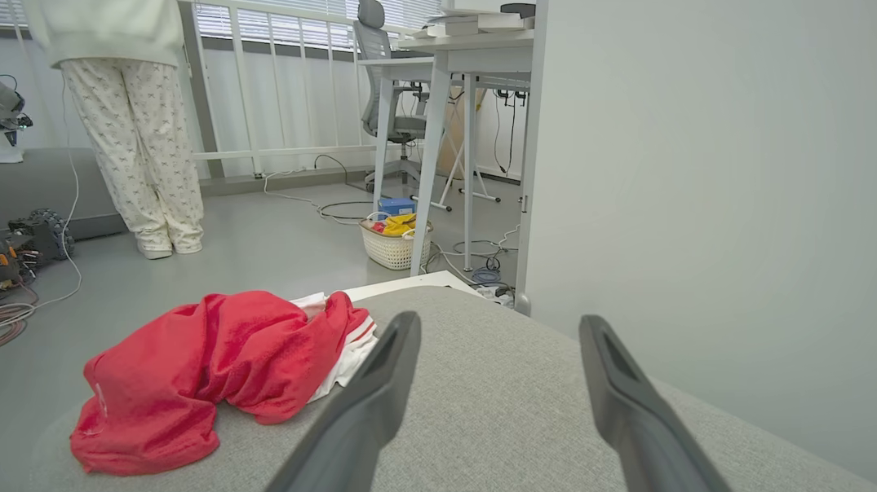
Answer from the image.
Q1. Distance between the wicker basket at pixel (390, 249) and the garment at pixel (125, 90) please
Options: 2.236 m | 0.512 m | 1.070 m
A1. 1.070 m

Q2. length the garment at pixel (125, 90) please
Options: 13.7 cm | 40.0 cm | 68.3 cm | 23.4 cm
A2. 68.3 cm

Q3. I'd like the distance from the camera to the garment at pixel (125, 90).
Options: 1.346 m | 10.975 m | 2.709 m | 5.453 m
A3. 1.346 m

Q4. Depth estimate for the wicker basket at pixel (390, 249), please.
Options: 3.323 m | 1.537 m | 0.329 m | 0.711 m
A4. 1.537 m

